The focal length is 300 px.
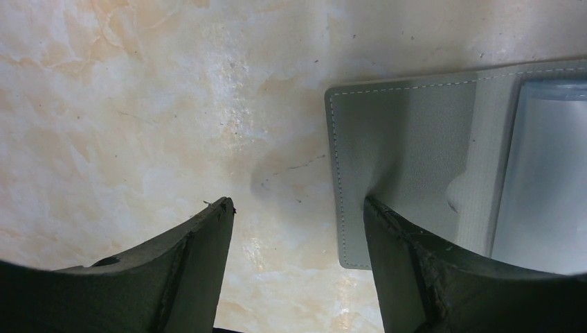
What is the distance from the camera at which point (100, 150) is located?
17.6cm

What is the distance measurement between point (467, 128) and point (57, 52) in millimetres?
204

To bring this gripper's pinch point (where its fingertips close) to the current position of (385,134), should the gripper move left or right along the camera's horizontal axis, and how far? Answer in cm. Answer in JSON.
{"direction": "right", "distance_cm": 3.9}

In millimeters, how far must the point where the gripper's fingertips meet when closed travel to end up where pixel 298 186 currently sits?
12

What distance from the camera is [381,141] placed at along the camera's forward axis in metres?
0.136

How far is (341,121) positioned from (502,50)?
2.65 inches

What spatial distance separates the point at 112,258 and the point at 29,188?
18.4 cm

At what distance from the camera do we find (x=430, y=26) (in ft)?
0.377

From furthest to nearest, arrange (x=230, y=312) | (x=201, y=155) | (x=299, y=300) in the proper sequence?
(x=230, y=312) > (x=299, y=300) > (x=201, y=155)

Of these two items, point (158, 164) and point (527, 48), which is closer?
point (527, 48)

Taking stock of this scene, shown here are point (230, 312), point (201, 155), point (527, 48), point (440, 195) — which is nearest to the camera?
point (527, 48)

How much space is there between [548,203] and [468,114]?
1.97 inches

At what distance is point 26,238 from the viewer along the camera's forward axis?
8.96 inches

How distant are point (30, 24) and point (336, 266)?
0.678 feet

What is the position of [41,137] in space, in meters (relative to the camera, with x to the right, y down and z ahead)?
(-0.157, -0.018, 0.181)

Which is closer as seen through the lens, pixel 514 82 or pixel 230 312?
pixel 514 82

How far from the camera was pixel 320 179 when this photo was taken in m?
0.153

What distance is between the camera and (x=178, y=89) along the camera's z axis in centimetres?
14.9

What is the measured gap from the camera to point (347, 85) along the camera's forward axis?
13.1cm

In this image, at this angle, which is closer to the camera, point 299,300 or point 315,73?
point 315,73

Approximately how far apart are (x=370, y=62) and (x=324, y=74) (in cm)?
2.0

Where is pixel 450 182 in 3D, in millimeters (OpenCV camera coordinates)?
(70, 7, 137)

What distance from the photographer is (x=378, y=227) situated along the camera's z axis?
0.399ft

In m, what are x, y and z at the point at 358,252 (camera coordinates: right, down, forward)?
(0.033, 0.048, 0.167)

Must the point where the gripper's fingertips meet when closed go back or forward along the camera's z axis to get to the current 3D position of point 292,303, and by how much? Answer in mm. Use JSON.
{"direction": "forward", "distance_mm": 47}

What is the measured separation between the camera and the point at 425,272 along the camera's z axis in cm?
7.9

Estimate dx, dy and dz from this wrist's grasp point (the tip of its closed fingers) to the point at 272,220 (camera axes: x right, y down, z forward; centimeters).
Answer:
(-1.5, 1.2, 2.1)
